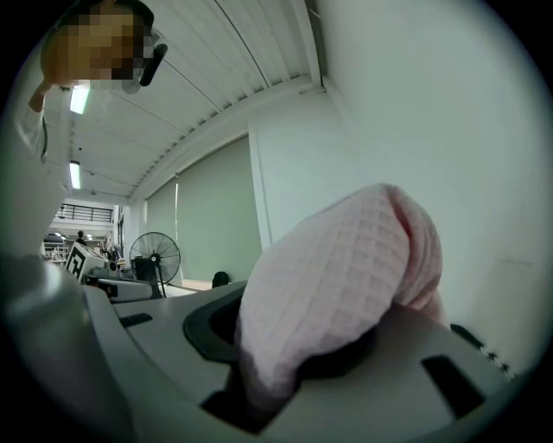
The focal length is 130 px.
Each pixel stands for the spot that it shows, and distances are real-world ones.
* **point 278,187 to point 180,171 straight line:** 2.0 metres
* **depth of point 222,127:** 1.4 metres
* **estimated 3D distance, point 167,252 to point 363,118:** 2.6 metres
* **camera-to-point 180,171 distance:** 1.9 metres
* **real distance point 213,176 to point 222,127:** 0.7 metres
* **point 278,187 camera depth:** 1.1 metres
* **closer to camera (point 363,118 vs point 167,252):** point 363,118
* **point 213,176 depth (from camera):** 1.6 metres
